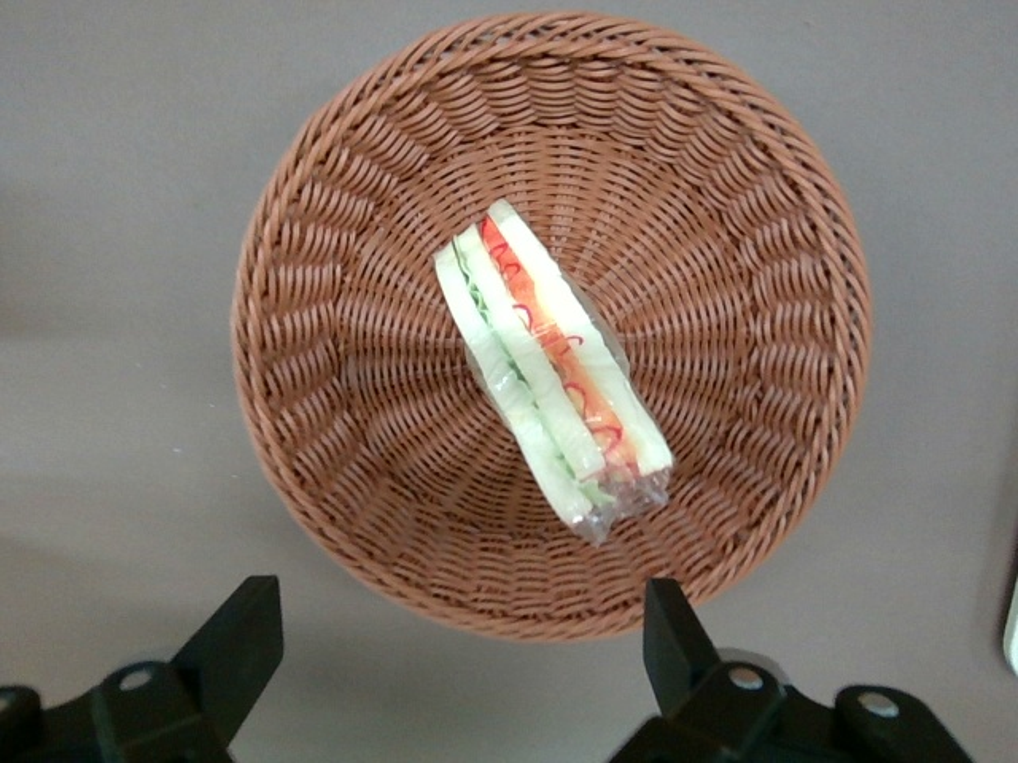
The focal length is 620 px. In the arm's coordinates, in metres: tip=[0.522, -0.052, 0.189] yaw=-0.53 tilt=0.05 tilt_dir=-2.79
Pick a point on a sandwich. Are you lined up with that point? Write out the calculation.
Sandwich: pixel (549, 366)
Going straight down, the gripper lands at: (499, 420)
Gap right in the image ≈ 0.024 m
Gap up in the image ≈ 0.044 m
Image right, in the arm's axes = (cos(yaw), sin(yaw)) = (cos(-0.53), sin(-0.53)) = (0.863, -0.506)
Image up, in the arm's axes = (-sin(yaw), cos(yaw)) = (0.506, 0.863)
Move = gap right · image right + gap up · image up = 0.024 · (0.863, -0.506) + 0.044 · (0.506, 0.863) = (0.043, 0.026) m
Target = tip + move = (0.522, -0.052) + (0.043, 0.026) = (0.565, -0.026) m
Distance to move = √(0.043² + 0.026²) = 0.050 m
Lined up (within 0.02 m)? 0.050 ≥ 0.02, so no
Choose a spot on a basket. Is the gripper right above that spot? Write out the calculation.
Basket: pixel (352, 320)
Going straight down, the gripper lands at: (499, 420)
Gap right in the image ≈ -0.077 m
Gap up in the image ≈ 0.054 m
Image right, in the arm's axes = (cos(yaw), sin(yaw)) = (cos(-0.53), sin(-0.53)) = (0.863, -0.506)
Image up, in the arm's axes = (-sin(yaw), cos(yaw)) = (0.506, 0.863)
Move = gap right · image right + gap up · image up = -0.077 · (0.863, -0.506) + 0.054 · (0.506, 0.863) = (-0.039, 0.086) m
Target = tip + move = (0.522, -0.052) + (-0.039, 0.086) = (0.483, 0.034) m
Distance to move = √((-0.039)² + 0.086²) = 0.094 m
Lined up (within 0.02 m)? 0.094 ≥ 0.02, so no
